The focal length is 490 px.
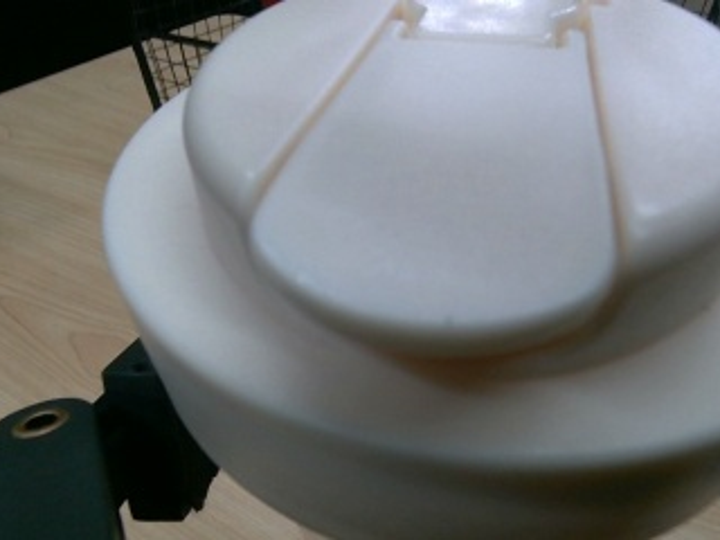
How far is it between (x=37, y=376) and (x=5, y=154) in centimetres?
24.8

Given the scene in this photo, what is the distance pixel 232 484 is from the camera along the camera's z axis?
0.648 ft

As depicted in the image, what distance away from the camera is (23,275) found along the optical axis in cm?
30.2

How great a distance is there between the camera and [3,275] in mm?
303

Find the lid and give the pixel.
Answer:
[469,192]

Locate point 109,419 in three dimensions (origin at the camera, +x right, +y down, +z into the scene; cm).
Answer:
(-4.0, 2.4, 8.2)

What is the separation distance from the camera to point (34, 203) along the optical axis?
13.99 inches

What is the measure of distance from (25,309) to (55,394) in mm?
69

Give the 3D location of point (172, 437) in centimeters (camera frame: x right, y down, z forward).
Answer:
(-3.0, 2.7, 8.2)

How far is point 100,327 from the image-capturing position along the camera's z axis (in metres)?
0.267

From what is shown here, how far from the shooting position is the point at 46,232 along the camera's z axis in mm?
331

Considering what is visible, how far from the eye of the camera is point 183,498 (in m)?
0.086

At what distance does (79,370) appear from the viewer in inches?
9.73
